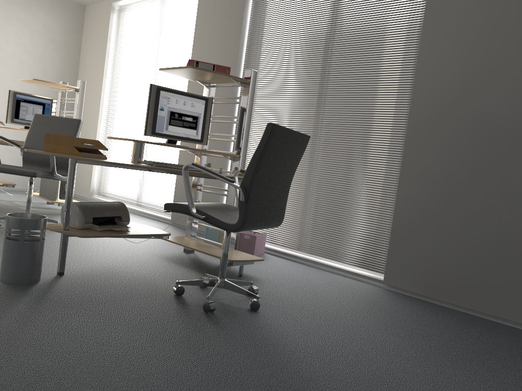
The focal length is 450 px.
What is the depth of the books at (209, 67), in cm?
353.4
